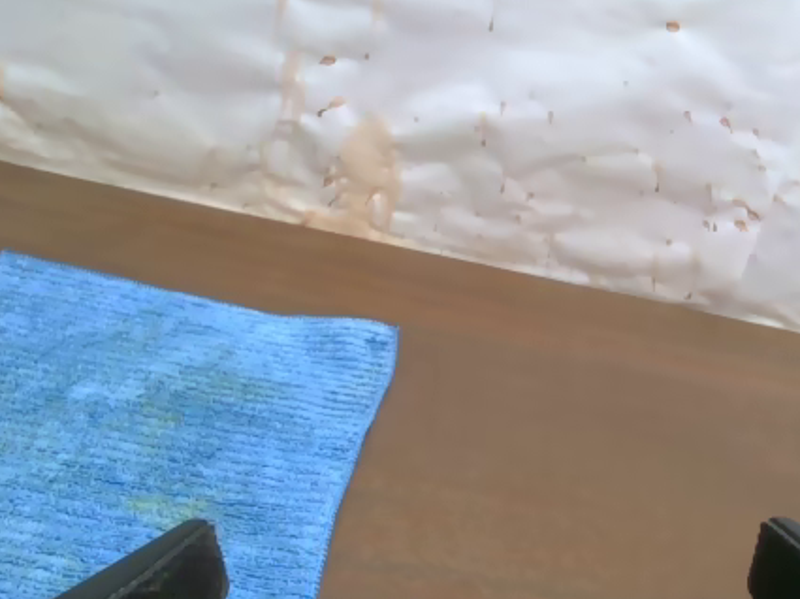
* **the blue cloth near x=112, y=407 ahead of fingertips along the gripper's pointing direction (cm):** 20.0
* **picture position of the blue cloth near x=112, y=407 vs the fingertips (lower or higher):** higher
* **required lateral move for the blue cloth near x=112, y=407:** left
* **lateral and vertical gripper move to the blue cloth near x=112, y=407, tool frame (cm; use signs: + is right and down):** [-21.5, 11.5]
